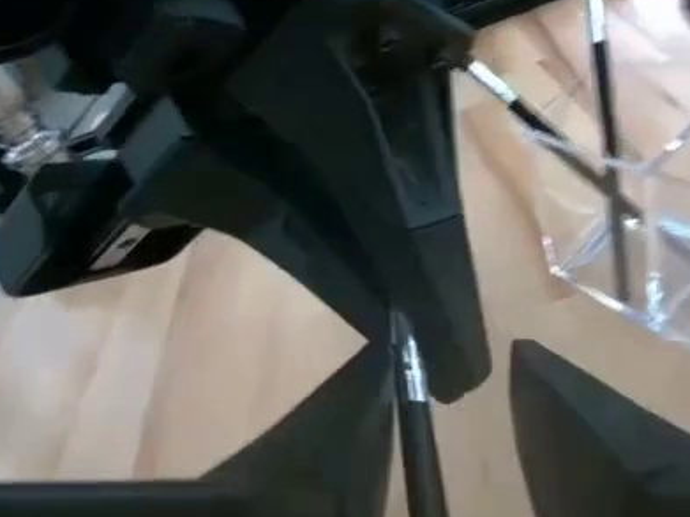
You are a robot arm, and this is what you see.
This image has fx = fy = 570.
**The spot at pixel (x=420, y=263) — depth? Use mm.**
110 millimetres.

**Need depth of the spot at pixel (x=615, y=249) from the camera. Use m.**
0.251 metres.

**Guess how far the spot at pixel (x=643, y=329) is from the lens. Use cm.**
21.8 centimetres.

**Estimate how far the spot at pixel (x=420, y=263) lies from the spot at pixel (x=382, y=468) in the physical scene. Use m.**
0.043 metres.

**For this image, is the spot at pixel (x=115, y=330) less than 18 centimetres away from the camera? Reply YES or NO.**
NO.

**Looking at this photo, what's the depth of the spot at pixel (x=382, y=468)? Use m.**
0.080 metres.

